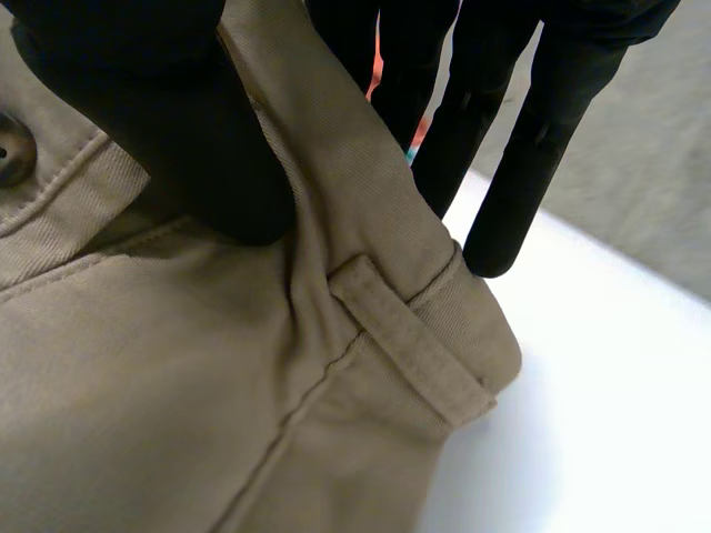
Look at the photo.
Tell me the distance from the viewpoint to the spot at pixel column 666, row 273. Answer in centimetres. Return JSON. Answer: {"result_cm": 43.7}
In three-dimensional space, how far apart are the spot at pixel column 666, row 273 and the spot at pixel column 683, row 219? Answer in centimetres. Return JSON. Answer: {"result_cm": 5.6}
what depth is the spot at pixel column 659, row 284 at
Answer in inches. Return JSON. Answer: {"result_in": 15.7}
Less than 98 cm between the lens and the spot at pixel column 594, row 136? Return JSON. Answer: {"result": true}
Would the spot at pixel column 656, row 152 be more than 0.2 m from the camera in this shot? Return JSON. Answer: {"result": true}
